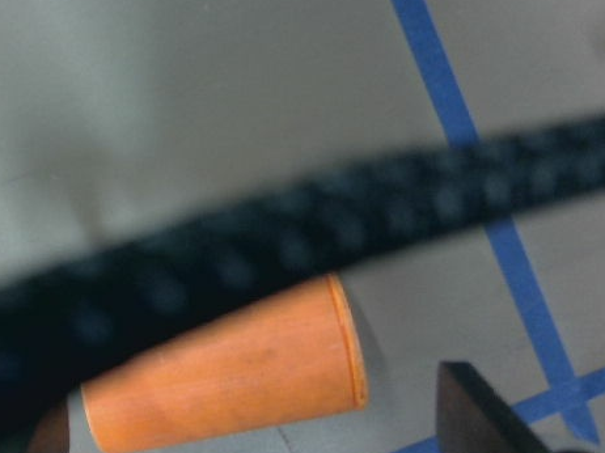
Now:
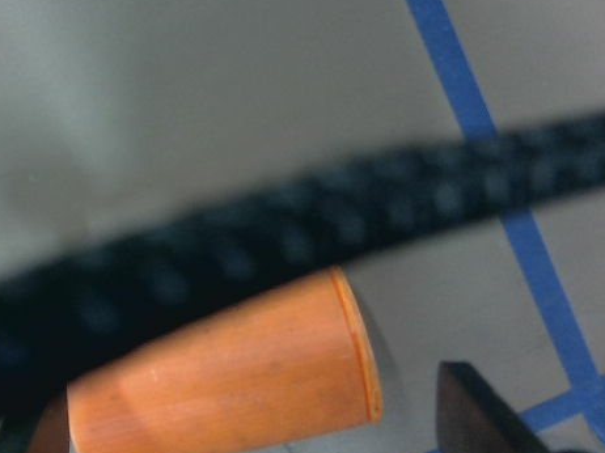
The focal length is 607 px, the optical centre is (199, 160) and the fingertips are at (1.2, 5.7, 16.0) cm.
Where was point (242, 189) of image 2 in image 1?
[242, 193]
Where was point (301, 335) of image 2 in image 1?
[295, 326]
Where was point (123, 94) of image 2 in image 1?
[141, 103]
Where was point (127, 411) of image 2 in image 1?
[136, 389]
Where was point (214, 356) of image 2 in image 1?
[216, 342]
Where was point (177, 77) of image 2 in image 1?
[190, 89]
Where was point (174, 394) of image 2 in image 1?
[179, 375]
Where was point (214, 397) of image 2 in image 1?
[214, 379]
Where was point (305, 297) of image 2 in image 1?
[301, 295]
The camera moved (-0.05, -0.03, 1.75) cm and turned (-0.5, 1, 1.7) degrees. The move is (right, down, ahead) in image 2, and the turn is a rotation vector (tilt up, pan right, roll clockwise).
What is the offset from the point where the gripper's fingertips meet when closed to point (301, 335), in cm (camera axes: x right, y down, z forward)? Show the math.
In image 1: (295, 326)
Lens distortion: small
Corrected for the turn = (295, 326) rotated by (0.5, -1, -1.7) degrees = (289, 317)
Parallax in y = 317 − 335 = -18 px
Pixels from centre = 317 − 160 = 157 px
Depth = (focal length × move down − pixels from centre × move ahead) / parallax = (607 × (-0.03) − 157 × 1.75) / (-18) = (-18.21 − 274.75) / (-18) = -292.96 / (-18) = 16.3 cm
Right of the camera = (x − centre x) × depth / focal length = (301 − 199) × 16.3 / 607 = 2.7 cm
Down from the camera = (y − centre y) × depth / focal length = (335 − 160) × 16.3 / 607 = 4.7 cm
From the fingertips = (right, down, depth) − fingertips = (2.7, 4.7, 16.3) − (1.2, 5.7, 16.0) = (1.5, -1.0, 0.3) cm
Between the fingers? yes
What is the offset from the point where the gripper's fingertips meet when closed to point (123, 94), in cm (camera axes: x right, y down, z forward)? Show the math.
In image 1: (141, 103)
Lens distortion: small
Corrected for the turn = (141, 103) rotated by (0.5, -1, -1.7) degrees = (128, 99)
Parallax in x = 128 − 123 = 5 px, too small to triangulate
Depth ≈ 18.8 cm
Right of the camera = (x − centre x) × depth / focal length = (123 − 199) × 18.8 / 607 = -2.4 cm
Down from the camera = (y − centre y) × depth / focal length = (94 − 160) × 18.8 / 607 = -2.0 cm
From the fingertips = (right, down, depth) − fingertips = (-2.4, -2.0, 18.8) − (1.2, 5.7, 16.0) = (-3.6, -7.7, 2.8) cm
Between the fingers? no
